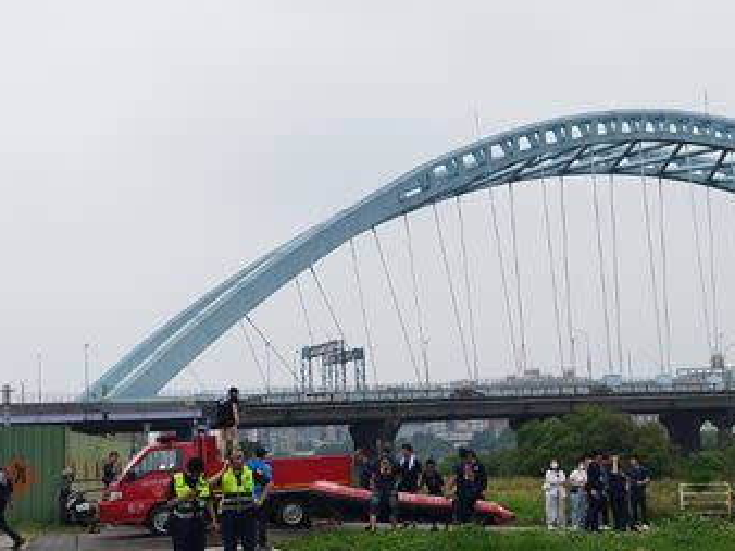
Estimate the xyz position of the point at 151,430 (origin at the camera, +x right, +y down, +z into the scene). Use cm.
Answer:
(-1098, 795, 6439)

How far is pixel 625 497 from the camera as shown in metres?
25.6

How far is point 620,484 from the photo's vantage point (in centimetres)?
2564

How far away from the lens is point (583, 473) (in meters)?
26.3

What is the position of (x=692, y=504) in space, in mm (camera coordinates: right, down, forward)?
(8507, 5981, 32031)

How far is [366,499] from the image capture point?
26.4 meters

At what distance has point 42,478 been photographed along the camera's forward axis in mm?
32125

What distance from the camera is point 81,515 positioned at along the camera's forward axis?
1133 inches

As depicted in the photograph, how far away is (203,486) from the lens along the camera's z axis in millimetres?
15969

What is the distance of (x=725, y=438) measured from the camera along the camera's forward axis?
3071 inches

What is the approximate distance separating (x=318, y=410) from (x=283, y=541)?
4980 cm

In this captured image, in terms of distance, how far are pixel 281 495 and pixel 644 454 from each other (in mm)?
37656

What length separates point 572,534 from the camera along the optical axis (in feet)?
72.0

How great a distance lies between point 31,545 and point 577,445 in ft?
137

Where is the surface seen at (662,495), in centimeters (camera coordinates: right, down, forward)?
(916, 684, 3814)

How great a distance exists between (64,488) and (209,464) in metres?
14.9

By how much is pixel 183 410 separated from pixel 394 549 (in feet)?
141
